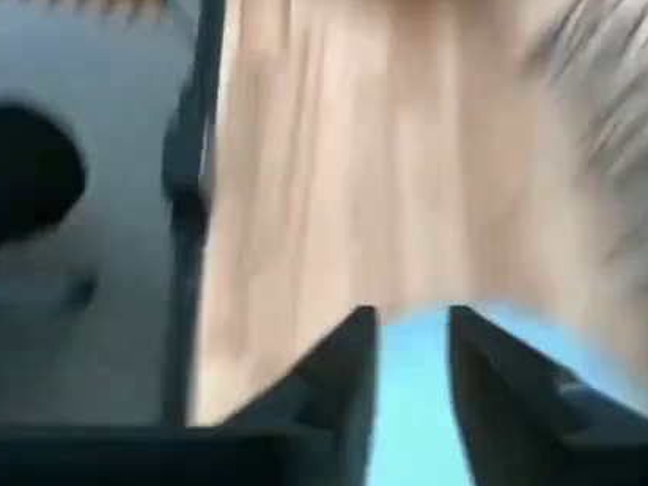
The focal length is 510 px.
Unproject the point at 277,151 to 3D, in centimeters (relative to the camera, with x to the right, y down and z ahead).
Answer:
(-3.5, -7.0, 39.2)

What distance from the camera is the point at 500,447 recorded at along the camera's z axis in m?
0.074

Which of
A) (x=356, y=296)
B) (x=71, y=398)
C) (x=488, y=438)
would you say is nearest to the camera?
(x=488, y=438)

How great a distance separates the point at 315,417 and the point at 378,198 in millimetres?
336

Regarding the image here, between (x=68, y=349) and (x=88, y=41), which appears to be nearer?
(x=68, y=349)

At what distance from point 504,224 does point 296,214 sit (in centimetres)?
16.4

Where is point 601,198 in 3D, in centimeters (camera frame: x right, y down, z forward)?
(23.6, -3.7, 41.3)

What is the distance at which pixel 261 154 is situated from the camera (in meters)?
0.390

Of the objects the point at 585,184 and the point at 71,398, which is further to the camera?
the point at 71,398

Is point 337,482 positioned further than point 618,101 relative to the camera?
No

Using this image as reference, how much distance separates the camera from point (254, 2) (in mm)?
434

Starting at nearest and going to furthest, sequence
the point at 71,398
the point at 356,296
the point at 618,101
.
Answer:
the point at 356,296 < the point at 618,101 < the point at 71,398

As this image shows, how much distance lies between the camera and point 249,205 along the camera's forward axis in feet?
1.234

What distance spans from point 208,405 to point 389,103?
0.268 meters

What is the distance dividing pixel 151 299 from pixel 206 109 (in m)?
0.779

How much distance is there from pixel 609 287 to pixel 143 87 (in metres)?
1.157

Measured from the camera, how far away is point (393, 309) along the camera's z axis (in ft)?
1.194

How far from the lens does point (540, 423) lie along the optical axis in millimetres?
61

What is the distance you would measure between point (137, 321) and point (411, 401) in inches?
33.59

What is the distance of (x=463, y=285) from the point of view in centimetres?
37.6

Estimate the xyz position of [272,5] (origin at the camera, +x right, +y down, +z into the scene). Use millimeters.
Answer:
(-43, -203, 436)

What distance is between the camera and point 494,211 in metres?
0.398

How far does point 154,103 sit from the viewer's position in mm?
1240
